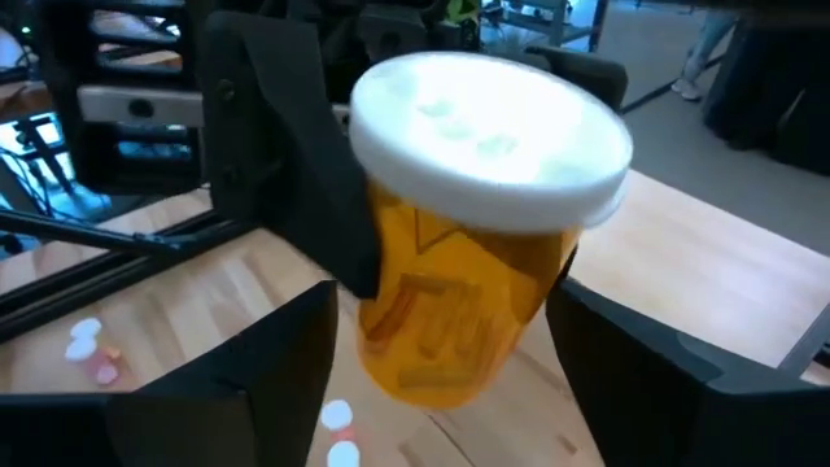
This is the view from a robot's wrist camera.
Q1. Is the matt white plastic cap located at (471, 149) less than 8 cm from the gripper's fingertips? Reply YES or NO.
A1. YES

